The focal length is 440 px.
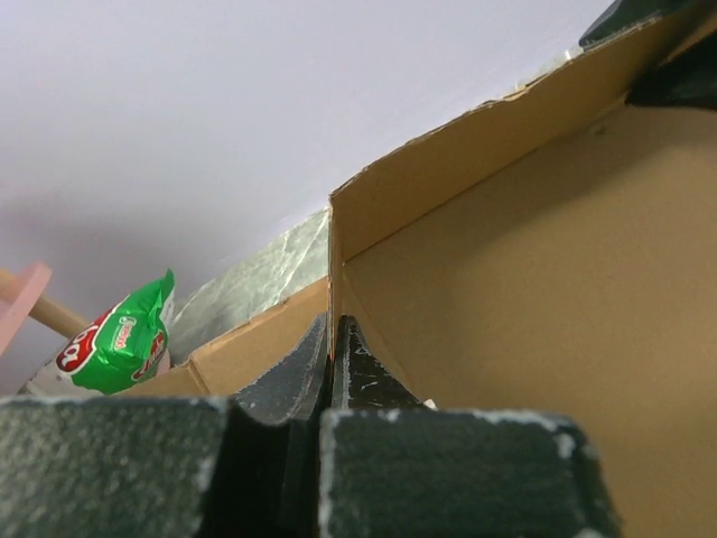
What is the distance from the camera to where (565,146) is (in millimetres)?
189

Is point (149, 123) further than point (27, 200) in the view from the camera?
No

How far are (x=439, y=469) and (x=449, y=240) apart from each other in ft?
0.534

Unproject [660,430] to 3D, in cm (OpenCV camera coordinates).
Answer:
(11.8, 6.2, 16.8)

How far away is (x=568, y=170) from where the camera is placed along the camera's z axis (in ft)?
0.621

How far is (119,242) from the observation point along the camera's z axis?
2.094 feet

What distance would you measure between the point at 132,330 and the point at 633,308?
420 millimetres

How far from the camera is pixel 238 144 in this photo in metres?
0.575

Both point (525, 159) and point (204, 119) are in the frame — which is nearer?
point (525, 159)

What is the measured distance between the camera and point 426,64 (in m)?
0.545

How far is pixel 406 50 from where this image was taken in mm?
533

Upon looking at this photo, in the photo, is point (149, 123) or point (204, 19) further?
point (149, 123)

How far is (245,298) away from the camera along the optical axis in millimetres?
582

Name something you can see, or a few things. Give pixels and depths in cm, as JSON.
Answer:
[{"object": "box", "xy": [538, 291], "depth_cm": 18.4}]

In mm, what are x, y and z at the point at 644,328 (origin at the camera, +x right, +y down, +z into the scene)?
(118, 23, 178)

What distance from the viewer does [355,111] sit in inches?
22.44

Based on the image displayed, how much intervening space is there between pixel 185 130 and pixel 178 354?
293mm
